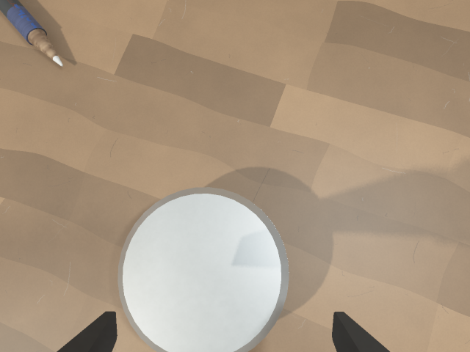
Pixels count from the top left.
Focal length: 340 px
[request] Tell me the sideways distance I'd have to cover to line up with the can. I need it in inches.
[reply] 0.4 to the left
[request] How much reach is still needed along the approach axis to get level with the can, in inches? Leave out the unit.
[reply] 1.8
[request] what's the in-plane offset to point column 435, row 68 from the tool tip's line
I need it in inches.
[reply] 5.2 to the right and 3.8 up
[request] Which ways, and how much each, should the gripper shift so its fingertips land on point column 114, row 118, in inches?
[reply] 2.8 to the left, 2.6 up and 4.7 forward
